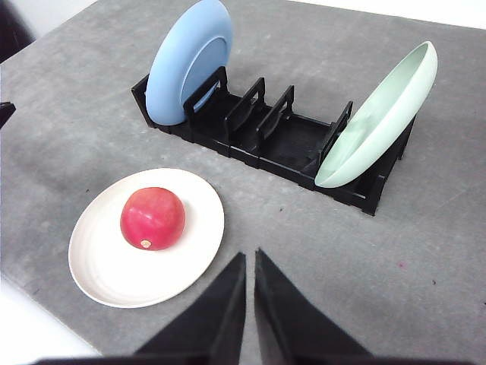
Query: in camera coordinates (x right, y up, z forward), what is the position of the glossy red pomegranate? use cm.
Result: (-11.5, -4.7, 40.9)
